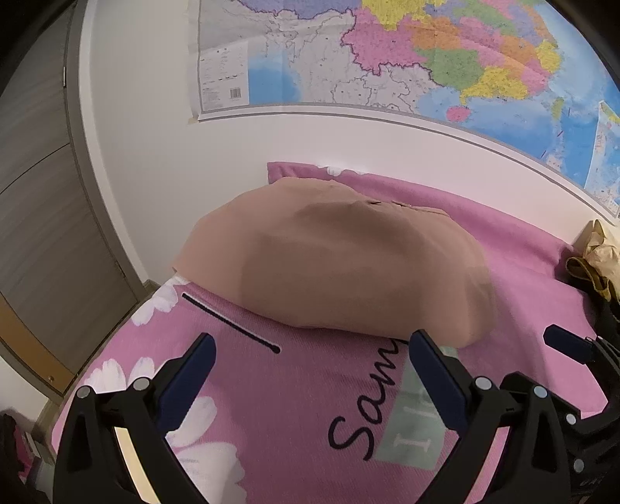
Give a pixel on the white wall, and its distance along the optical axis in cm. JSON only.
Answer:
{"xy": [135, 135], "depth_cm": 50.2}

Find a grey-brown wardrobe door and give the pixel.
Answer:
(42,217)

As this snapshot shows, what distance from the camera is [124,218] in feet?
2.759

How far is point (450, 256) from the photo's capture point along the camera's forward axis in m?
0.187

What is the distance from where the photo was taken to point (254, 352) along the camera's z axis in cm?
17.9

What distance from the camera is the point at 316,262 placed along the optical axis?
0.641 ft

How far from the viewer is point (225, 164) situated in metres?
0.470

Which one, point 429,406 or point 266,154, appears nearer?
point 429,406

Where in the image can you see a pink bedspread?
(515, 248)

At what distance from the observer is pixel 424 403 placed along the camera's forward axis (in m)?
0.139

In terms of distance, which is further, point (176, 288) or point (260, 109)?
point (260, 109)

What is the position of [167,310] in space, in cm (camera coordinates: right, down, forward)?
(-14.2, 4.6, 20.4)

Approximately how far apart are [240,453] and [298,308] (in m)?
0.120

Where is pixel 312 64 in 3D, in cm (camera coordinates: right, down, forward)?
(0.3, -31.5, 27.8)

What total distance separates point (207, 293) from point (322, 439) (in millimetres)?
171

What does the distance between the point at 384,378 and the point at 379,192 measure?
284mm

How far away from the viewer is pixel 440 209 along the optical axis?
0.320 m

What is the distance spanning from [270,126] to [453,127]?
1.017 ft

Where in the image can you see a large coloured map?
(426,58)

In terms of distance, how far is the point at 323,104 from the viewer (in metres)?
0.322

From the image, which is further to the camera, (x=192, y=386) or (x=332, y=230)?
(x=332, y=230)
